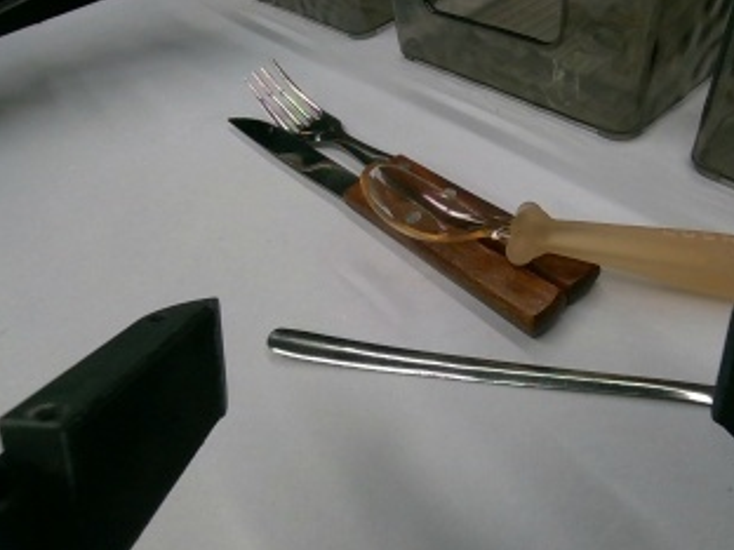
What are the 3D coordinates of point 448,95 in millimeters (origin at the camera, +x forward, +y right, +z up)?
(249, 40, 88)

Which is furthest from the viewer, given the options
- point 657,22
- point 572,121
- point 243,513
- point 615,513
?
point 572,121

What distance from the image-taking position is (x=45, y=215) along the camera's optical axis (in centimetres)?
25.9

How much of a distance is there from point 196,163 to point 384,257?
12.6 cm

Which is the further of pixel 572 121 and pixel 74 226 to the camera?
pixel 74 226

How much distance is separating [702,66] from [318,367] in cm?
19.7

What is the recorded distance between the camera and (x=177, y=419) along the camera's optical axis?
0.075 meters

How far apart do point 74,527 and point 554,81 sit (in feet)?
0.704

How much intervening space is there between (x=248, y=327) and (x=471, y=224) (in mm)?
83

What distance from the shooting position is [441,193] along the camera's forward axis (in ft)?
0.593

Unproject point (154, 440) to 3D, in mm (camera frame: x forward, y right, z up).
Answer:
(70, -28, -22)

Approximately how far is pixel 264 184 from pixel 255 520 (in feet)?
0.474

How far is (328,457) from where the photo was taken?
0.141m

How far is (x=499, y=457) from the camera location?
0.128 metres

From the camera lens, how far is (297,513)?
0.133 m

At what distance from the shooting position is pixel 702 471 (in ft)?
0.372

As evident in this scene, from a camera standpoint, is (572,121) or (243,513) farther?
(572,121)

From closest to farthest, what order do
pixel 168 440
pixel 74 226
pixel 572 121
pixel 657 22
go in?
pixel 168 440 → pixel 657 22 → pixel 572 121 → pixel 74 226

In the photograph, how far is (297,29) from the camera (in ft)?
1.135

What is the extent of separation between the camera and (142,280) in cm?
20.9

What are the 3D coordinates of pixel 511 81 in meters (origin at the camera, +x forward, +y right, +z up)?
(0.227, 0.066, 0.088)

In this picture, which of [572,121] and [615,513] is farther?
[572,121]

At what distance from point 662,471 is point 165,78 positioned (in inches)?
13.49
